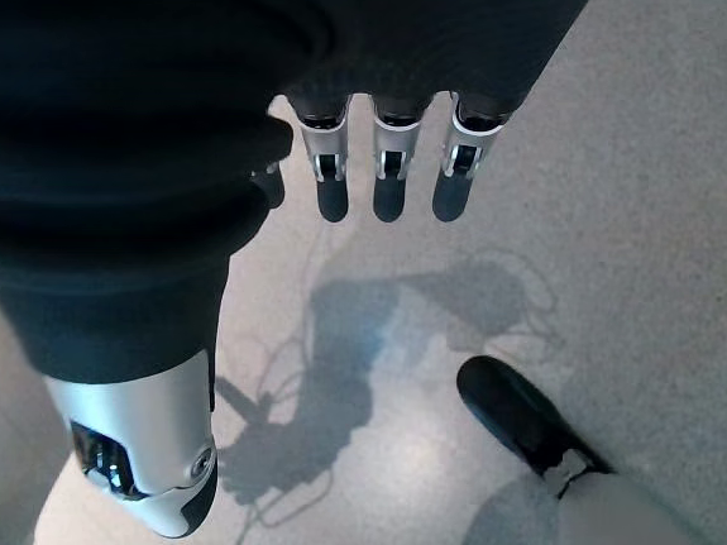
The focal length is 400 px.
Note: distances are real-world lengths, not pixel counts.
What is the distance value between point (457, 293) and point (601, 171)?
215 millimetres

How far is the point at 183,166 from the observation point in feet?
0.192

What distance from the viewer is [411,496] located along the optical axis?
473 mm

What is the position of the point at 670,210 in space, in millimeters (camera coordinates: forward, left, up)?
(467, -338, 67)

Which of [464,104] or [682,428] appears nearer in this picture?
[464,104]

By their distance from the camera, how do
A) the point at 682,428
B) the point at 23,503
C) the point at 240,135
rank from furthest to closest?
the point at 23,503 → the point at 682,428 → the point at 240,135

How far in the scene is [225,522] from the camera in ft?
1.711

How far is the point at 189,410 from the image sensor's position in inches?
3.71

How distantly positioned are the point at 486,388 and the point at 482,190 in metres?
0.243

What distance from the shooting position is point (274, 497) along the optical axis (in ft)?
1.677

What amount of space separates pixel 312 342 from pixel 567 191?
0.364 metres

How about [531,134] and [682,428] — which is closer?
[682,428]

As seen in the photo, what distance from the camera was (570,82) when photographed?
51.9 cm

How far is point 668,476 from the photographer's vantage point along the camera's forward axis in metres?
0.423

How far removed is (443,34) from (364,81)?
2.2 cm

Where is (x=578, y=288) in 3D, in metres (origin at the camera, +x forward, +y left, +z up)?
(0.474, -0.246, -0.020)

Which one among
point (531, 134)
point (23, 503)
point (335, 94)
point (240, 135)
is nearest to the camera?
point (240, 135)

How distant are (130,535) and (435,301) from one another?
0.562 m

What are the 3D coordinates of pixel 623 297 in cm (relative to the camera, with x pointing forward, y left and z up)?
(46.3, -28.9, -2.9)

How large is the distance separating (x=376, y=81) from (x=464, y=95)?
2.4cm

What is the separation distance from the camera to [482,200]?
51.8 cm

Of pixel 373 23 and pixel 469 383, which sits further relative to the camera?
pixel 469 383

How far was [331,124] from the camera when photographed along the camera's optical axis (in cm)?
14.5
